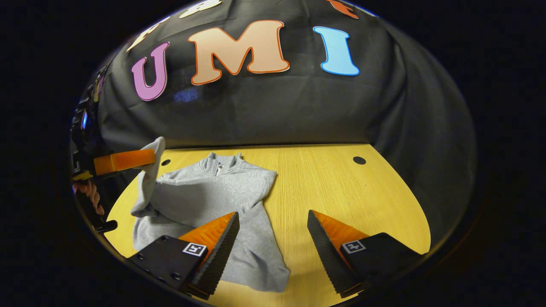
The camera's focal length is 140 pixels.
[request] What distance separates the yellow wooden worktop at (341, 187) from the grey garment at (213, 201), in centimeters?
[reply] Somewhere around 36.4 cm.
[request] Estimate how far from the lens the black cloth wall at (277, 111) is. [centimeters]
[reply] Roughly 49.9 cm from the viewpoint.
[request] I want the one farther from the camera, pixel (171, 227) or the yellow wooden worktop at (341, 187).
[reply] The yellow wooden worktop at (341, 187) is the more distant one.
[request] How far away from the viewer does the grey garment at (213, 201) sit, in centimeters?
[reply] It's about 31.8 cm away.
[request] I want the one farther from the camera, pixel (221, 126) or pixel (269, 246).
[reply] It would be pixel (221, 126).
[request] Can you measure pixel (222, 121) to the black cloth wall at (277, 111), in centimeters?
[reply] My estimate is 22.7 cm.
